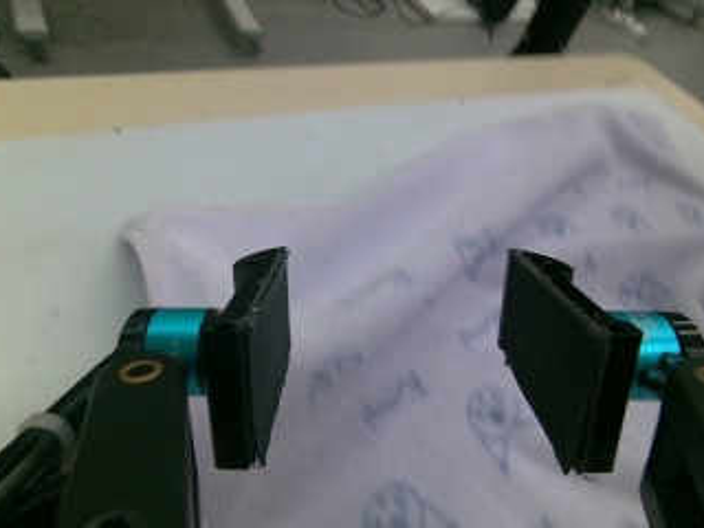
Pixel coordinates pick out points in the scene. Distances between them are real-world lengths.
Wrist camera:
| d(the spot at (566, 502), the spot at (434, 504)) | 0.05 metres |
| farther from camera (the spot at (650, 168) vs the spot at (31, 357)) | The spot at (650, 168) |
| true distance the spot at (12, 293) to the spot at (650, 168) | 0.34 metres |
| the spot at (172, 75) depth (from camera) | 0.27 metres |
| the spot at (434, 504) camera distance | 0.14 metres |
